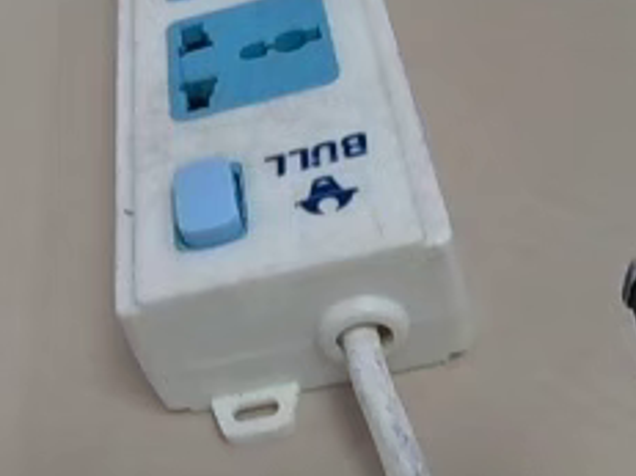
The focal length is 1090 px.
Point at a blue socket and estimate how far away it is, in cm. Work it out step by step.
Location: (251, 59)
Edges: (169, 73), (330, 33)
Size in the image = sqrt((330 - 169)^2 + (73 - 33)^2) = 166 px
Actual size ≈ 3.2 cm
Depth = focal length * actual size / size in the image = 1090 * 3.2 / 166 = 21.0 cm
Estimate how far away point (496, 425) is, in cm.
18.4
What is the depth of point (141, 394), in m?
0.21
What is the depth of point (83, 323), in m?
0.23
